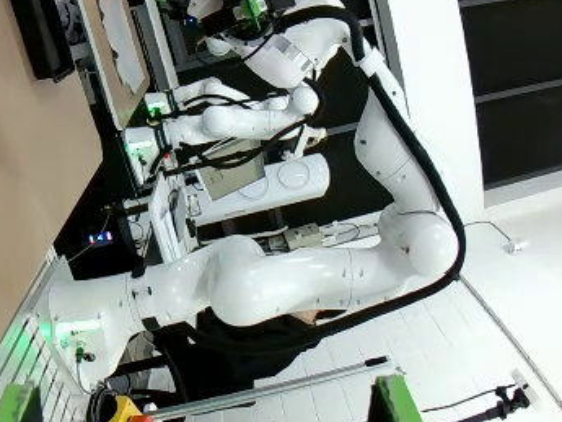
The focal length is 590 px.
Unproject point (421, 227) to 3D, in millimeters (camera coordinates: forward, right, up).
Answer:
(944, 228, -26)

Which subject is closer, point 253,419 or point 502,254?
point 253,419

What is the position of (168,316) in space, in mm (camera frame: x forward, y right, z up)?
(1015, -196, -187)

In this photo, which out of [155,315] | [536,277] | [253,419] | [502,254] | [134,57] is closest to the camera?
[155,315]

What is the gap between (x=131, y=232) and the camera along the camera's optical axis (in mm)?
2809

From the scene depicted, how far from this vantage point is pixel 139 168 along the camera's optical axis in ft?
6.876

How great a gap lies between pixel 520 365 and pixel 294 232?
8.645 feet

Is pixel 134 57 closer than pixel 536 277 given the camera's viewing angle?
Yes

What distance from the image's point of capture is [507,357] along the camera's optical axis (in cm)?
354.1

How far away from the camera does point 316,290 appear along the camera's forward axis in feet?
3.142

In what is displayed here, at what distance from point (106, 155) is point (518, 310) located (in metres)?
3.147

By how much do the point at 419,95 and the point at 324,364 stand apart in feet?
7.988

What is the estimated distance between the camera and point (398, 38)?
476.2 centimetres

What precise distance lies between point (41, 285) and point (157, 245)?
1.224 m

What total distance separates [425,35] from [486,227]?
177.9 centimetres

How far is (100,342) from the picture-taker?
0.987m

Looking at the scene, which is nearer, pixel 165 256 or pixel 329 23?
pixel 329 23

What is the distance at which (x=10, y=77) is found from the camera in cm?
68.2

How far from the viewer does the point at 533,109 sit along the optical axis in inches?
208.33

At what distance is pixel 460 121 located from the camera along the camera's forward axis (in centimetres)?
509.7

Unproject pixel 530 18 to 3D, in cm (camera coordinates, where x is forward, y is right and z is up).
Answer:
(493.2, 232.4, 175.4)

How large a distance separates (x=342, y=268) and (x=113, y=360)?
17.71 inches

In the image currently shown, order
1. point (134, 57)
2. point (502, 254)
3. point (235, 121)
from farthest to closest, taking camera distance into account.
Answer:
point (502, 254), point (134, 57), point (235, 121)
